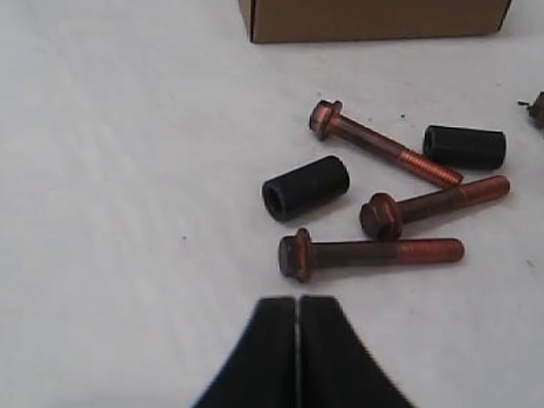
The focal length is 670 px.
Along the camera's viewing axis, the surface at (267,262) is 10 in out.
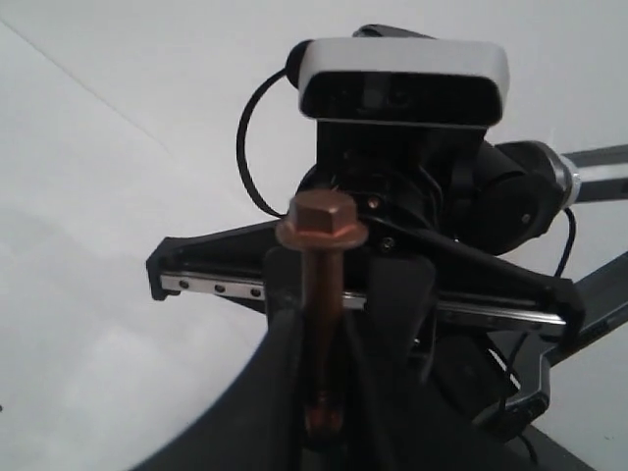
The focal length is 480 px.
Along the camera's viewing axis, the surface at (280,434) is 3 in out.
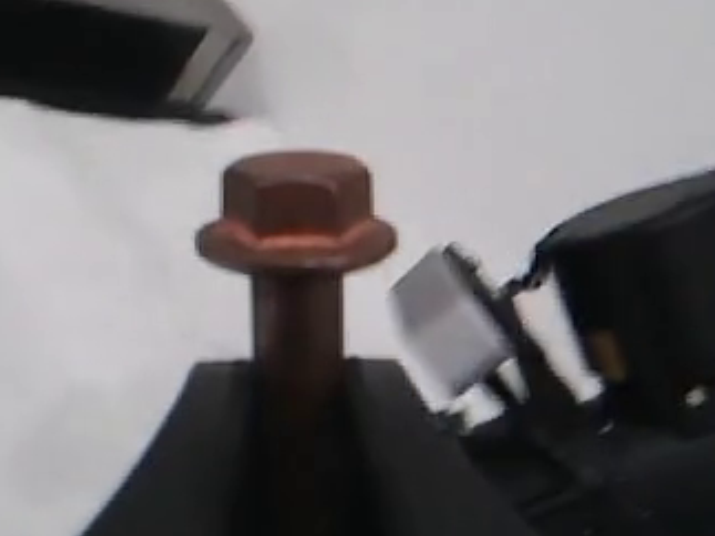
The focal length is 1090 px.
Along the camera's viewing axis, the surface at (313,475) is 4 in out.
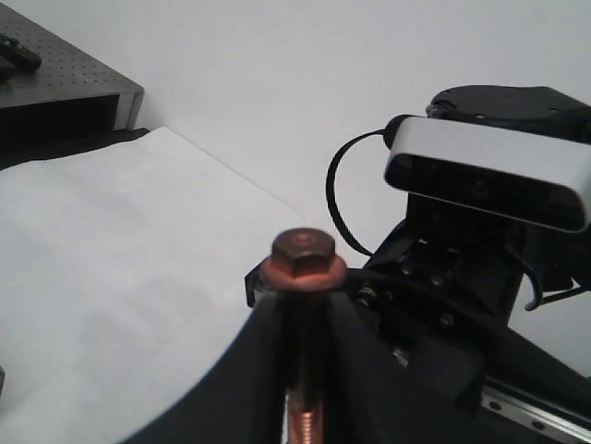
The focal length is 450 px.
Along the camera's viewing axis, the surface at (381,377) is 3 in out.
